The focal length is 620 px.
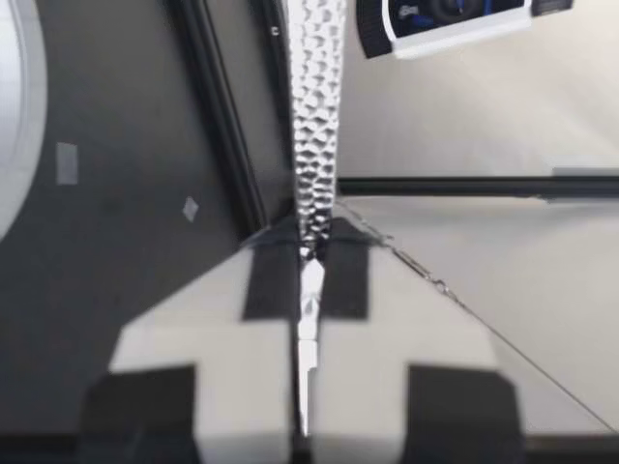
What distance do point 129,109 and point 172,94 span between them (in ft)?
0.22

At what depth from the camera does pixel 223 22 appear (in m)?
0.62

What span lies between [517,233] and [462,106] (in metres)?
0.18

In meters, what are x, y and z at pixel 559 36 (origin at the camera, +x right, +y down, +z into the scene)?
(0.298, -0.241, 0.723)

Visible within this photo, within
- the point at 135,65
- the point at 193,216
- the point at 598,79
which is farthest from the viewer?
the point at 598,79

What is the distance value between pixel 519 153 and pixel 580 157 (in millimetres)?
71

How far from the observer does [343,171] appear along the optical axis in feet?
2.85

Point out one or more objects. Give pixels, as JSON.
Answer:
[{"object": "dimpled handle", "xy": [314, 117]}]

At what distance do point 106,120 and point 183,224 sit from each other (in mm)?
140

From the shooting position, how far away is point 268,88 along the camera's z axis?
2.408 ft

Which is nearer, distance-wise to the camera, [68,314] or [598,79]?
[68,314]

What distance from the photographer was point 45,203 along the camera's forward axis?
0.40 metres

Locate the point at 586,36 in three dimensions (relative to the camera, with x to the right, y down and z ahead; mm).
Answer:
(325, -238, 713)

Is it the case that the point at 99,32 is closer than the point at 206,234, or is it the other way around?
the point at 99,32

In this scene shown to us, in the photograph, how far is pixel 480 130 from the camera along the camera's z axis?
78.9 centimetres

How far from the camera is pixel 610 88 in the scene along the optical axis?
0.72 meters

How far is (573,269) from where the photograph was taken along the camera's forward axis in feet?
2.43

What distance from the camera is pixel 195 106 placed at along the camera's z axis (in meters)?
0.58
